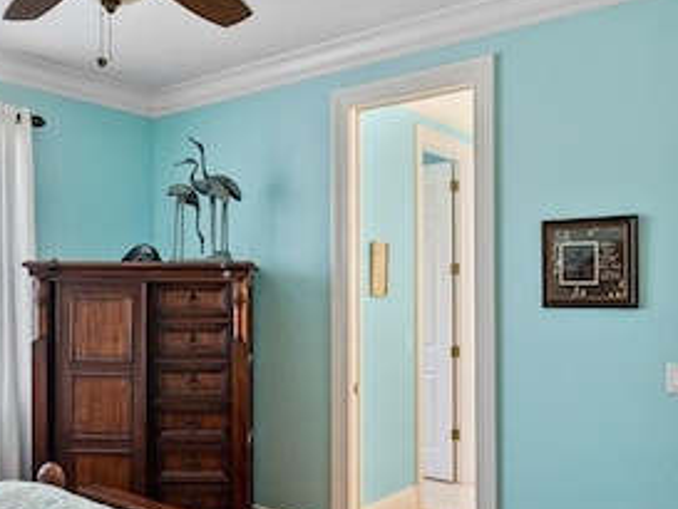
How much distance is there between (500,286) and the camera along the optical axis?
312 centimetres

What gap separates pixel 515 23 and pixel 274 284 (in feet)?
5.72

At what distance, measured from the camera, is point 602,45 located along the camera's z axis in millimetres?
2927

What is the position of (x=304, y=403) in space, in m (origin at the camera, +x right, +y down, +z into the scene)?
(-0.20, 0.80, 3.70)

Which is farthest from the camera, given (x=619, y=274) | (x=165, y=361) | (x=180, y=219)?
(x=180, y=219)

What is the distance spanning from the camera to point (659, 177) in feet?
9.15

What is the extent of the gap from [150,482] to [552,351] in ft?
6.41

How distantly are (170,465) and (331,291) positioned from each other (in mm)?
1194

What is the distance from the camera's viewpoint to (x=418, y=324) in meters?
4.61

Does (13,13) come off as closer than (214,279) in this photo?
Yes

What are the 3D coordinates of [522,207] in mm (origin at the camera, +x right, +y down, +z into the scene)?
(757, -190, 3080)

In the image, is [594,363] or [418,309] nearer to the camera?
[594,363]

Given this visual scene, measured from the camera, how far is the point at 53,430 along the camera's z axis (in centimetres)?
321

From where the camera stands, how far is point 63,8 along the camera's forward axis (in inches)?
117

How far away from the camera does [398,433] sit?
4353 mm

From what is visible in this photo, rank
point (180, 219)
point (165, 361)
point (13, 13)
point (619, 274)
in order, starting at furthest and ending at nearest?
point (180, 219), point (165, 361), point (619, 274), point (13, 13)

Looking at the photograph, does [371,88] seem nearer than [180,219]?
Yes

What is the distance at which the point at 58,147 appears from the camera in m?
3.81

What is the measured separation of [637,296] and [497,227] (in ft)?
2.03

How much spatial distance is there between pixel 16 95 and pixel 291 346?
6.55 feet

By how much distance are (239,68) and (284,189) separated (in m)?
0.72

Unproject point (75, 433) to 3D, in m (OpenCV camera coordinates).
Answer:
(-1.28, 0.87, 3.21)

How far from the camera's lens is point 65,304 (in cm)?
328
